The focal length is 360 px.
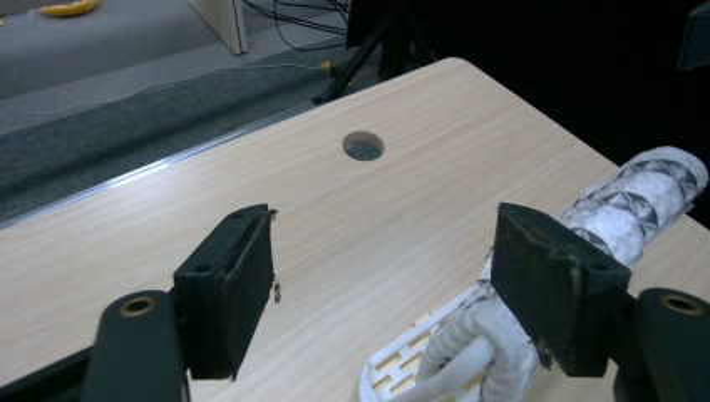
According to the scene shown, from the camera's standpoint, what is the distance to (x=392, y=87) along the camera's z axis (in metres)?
0.498

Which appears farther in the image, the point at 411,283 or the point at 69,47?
the point at 69,47

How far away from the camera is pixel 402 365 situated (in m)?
0.275

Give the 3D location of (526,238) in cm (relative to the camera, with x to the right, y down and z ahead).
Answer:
(3.5, 0.8, 7.3)

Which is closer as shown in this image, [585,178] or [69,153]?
[585,178]

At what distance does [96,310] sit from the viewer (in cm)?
28.8

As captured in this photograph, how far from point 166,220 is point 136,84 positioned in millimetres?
1354

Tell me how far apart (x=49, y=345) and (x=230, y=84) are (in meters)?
1.354

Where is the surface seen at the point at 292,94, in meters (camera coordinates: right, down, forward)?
(-0.253, -0.430, 1.463)

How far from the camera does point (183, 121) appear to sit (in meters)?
1.316

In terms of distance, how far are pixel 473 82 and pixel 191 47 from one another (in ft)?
4.871

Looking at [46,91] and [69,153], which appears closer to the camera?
[69,153]

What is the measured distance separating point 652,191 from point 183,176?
378mm

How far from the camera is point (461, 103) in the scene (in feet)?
1.606

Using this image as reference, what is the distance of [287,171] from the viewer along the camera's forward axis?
0.393 m

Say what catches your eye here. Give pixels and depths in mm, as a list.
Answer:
- cloth (637, 201): 142 mm

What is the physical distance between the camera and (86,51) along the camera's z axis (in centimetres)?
151.5

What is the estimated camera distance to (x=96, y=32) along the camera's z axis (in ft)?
5.242
